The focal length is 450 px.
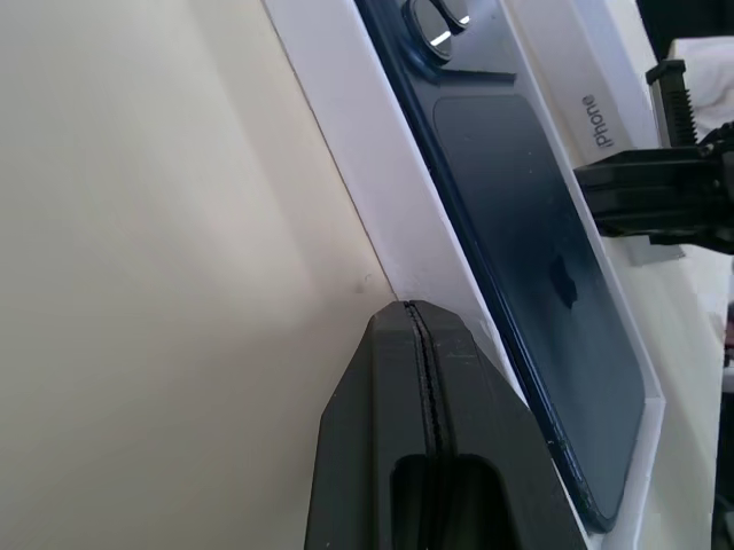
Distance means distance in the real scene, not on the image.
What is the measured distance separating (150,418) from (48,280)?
25 mm

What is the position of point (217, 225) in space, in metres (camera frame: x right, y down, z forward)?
(-0.028, -0.010, 0.083)

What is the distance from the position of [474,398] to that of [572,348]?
2.66 inches

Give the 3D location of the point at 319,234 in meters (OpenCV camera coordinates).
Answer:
(-0.010, -0.009, 0.097)

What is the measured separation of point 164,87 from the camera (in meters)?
0.083

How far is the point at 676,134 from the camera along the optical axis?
0.585 ft

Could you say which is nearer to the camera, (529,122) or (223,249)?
(223,249)

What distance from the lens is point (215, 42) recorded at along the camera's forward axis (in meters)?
0.091

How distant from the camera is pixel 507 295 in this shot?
0.102 meters

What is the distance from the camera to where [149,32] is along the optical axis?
0.276 feet

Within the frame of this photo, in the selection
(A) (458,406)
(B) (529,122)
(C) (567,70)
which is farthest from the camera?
(C) (567,70)

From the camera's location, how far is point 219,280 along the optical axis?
0.080m

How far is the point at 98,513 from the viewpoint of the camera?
0.062 meters

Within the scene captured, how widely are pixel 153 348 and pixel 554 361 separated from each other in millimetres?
88

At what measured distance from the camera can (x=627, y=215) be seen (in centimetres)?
17.4

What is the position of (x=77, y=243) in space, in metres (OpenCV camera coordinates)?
(-0.043, -0.005, 0.067)

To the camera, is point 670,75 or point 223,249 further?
point 670,75

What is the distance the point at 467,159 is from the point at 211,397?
77 mm

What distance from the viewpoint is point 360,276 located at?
10.1cm

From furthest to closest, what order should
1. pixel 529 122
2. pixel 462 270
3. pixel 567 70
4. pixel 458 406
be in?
pixel 567 70
pixel 529 122
pixel 462 270
pixel 458 406

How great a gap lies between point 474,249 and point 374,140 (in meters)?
0.032

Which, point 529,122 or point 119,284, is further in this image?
point 529,122
